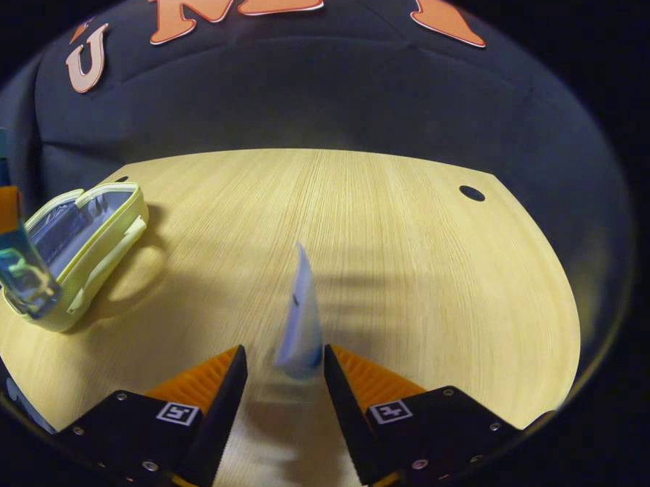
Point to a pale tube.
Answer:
(301,323)

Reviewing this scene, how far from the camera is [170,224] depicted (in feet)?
1.013

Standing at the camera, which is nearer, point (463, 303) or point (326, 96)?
point (463, 303)

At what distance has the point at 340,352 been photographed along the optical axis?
13.5 cm

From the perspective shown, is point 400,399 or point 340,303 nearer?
point 400,399

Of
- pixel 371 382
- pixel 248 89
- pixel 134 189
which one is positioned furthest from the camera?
pixel 248 89

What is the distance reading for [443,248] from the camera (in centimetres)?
27.8

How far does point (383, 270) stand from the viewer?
0.829ft

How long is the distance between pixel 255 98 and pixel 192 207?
28.7 cm

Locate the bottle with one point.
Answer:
[9,251]

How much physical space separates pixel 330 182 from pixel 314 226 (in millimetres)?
125

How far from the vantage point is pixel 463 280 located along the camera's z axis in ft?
0.795

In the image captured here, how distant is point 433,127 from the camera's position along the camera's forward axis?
1.297 feet

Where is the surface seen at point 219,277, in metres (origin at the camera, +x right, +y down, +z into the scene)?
(-0.116, 0.043, 0.240)

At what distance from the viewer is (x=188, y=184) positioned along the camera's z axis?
0.400m

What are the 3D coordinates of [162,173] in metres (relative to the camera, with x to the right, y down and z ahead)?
(-0.391, -0.204, 0.454)

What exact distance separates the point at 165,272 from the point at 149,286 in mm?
30

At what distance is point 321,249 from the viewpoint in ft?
0.900

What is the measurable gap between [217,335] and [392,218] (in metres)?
0.273
